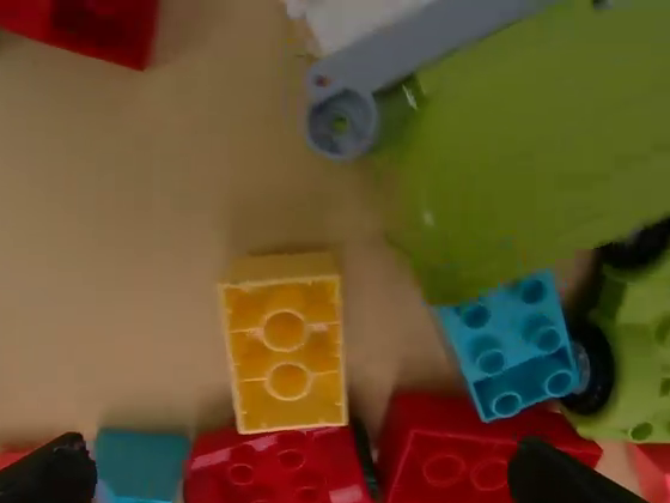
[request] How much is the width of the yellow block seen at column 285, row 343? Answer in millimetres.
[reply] roughly 32 mm
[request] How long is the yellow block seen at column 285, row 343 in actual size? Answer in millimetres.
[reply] roughly 51 mm
